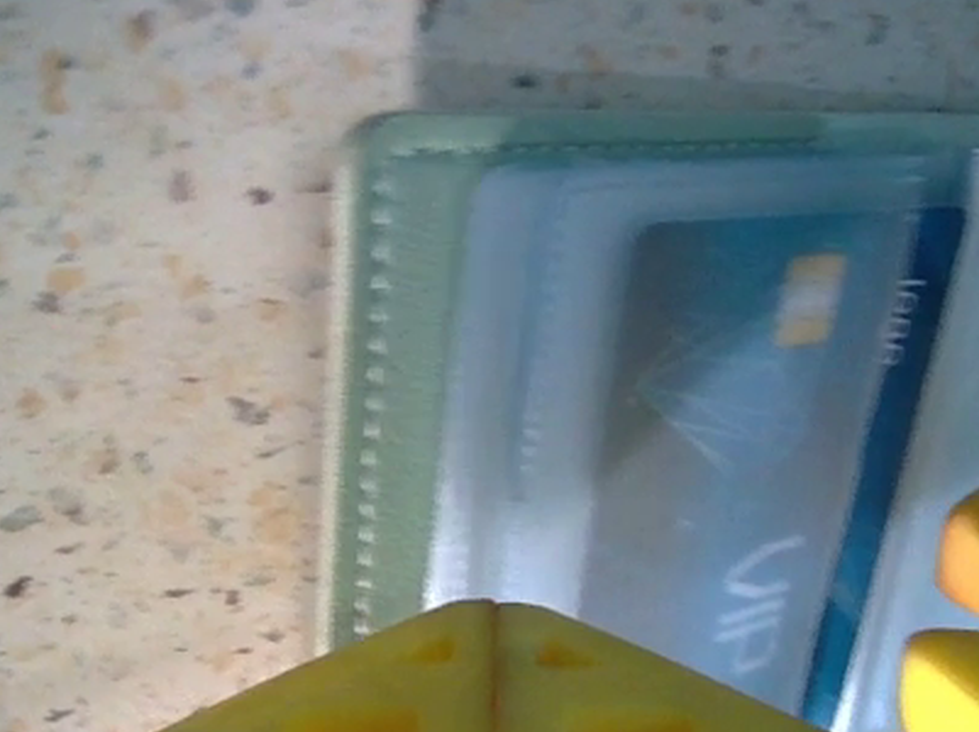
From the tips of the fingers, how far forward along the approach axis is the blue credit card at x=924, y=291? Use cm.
4.2 centimetres
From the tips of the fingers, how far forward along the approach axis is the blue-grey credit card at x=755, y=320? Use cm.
2.8 centimetres
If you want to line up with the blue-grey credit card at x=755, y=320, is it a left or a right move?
Right
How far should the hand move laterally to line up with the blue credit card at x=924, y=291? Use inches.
2.1 inches right
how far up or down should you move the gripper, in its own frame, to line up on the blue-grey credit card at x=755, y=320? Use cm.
2.3 centimetres up
